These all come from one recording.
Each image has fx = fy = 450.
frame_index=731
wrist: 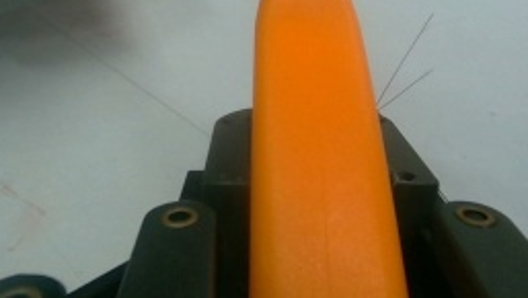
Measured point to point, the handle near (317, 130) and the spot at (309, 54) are 1.7 centimeters apart.
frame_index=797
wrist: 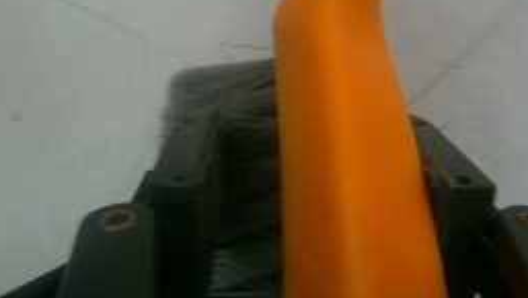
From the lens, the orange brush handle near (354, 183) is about 7.2 centimeters away.
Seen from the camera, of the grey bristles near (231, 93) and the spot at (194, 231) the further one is the grey bristles near (231, 93).
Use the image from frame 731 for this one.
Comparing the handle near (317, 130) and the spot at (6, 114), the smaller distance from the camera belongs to the handle near (317, 130).
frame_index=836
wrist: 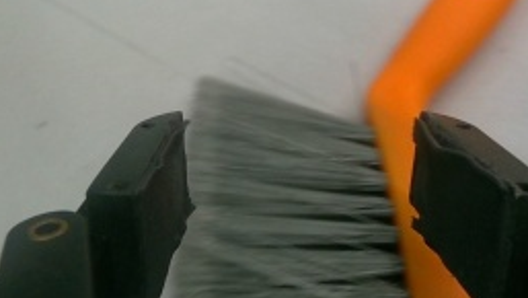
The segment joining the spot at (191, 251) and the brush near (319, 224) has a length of 3.9 centimeters.
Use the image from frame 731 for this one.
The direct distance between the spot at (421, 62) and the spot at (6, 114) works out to 25.4 centimeters.
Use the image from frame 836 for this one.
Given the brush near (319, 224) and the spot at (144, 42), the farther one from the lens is the spot at (144, 42).
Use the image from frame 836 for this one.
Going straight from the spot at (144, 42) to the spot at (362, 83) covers 9.2 centimeters.
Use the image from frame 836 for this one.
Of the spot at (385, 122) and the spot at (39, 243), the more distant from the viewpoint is the spot at (385, 122).
